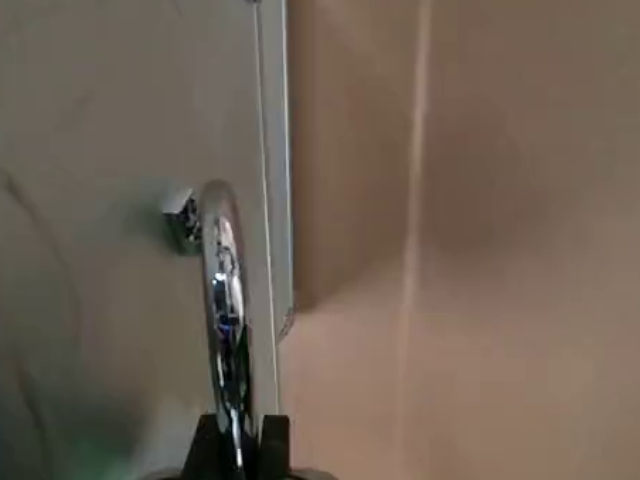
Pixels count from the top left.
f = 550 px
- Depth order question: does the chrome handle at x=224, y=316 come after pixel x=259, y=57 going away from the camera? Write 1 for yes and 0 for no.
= 0
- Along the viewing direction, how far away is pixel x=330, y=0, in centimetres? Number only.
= 30
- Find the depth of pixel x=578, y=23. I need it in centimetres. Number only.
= 27
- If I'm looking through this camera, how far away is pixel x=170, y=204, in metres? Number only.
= 0.17
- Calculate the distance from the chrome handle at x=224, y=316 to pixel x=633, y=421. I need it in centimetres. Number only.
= 32
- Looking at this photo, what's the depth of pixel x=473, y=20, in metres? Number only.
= 0.29
